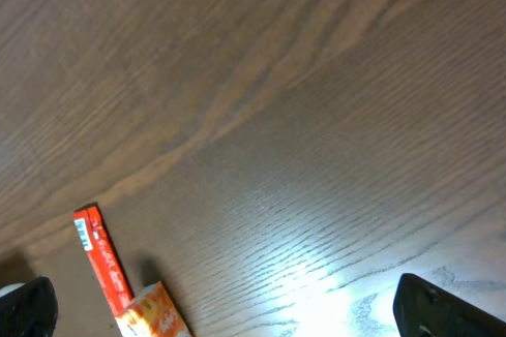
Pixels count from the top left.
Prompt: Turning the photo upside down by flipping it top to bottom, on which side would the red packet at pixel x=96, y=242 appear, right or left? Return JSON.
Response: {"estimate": "left"}

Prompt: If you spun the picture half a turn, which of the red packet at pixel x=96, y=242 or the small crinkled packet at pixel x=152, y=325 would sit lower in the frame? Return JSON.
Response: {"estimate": "the red packet"}

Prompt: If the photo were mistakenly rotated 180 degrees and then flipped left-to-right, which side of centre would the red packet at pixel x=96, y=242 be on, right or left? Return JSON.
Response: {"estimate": "left"}

